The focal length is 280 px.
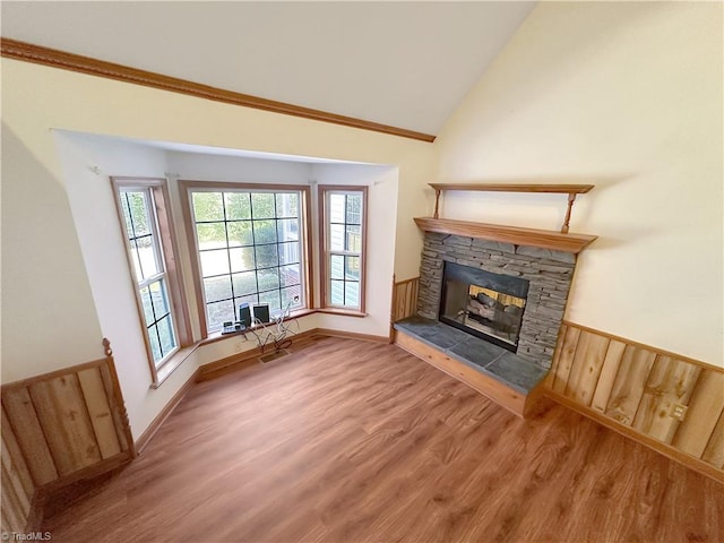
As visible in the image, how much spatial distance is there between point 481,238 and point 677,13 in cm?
190

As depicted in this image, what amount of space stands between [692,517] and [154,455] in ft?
11.8

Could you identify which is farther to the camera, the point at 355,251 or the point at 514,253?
the point at 355,251

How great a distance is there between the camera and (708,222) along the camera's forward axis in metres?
1.85

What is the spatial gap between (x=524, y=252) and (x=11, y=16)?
11.5ft

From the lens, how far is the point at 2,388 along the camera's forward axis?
151 centimetres

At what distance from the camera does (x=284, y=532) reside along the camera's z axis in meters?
1.61

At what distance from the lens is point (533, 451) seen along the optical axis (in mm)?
2168

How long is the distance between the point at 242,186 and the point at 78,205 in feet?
4.59

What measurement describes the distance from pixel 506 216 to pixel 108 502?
3.81 metres

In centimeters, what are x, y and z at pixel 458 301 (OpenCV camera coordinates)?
(119, 37, 344)

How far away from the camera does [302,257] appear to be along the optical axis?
11.5 feet

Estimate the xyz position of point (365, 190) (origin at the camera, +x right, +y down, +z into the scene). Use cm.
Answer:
(5, -94, 325)

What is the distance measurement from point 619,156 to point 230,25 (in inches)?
111

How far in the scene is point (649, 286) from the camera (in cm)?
212

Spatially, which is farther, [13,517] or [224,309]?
[224,309]

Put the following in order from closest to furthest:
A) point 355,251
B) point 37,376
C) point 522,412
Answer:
point 37,376 < point 522,412 < point 355,251

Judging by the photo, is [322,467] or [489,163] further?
[489,163]

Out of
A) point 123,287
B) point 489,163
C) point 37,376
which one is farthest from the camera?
point 489,163

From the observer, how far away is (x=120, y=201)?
191 centimetres

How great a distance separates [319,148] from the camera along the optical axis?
244 cm

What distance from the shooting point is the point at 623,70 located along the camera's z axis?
2.05 meters

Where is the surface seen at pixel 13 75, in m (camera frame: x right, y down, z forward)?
(-1.62, -0.91, 1.29)
